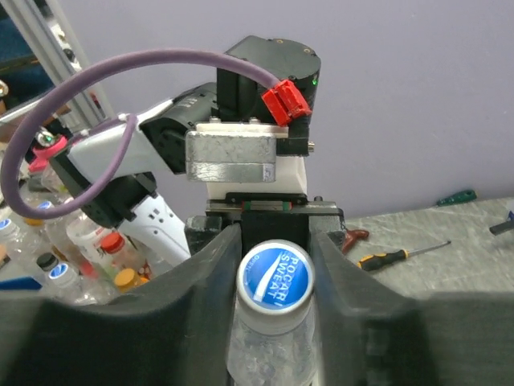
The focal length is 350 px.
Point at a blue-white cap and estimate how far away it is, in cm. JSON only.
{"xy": [274, 285], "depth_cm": 12.6}
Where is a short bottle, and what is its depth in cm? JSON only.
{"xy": [271, 350], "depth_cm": 13.1}
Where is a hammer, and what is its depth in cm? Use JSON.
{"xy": [511, 224], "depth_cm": 65.2}
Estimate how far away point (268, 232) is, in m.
0.213
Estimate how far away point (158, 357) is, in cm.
5.9
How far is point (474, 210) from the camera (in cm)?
76.6
